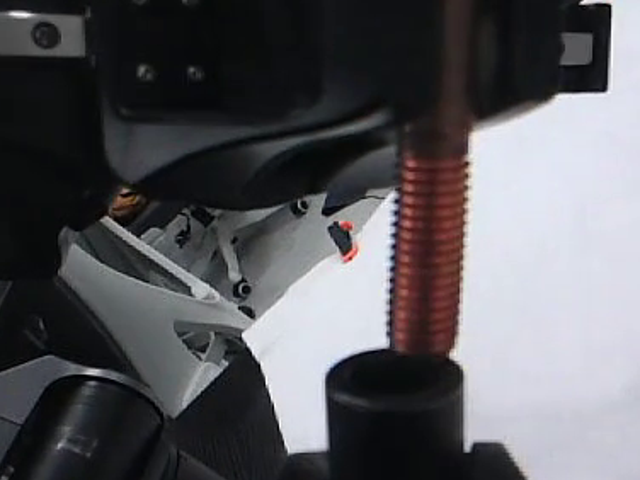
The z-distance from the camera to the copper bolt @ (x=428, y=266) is 10.6 centimeters.
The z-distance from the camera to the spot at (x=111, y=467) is 46.2 centimeters.
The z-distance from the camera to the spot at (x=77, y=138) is 18.4 centimeters.
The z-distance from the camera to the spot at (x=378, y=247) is 72.1 centimeters.
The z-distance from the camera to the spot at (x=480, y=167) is 67.3 centimeters.
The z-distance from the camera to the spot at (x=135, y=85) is 15.7 centimeters.
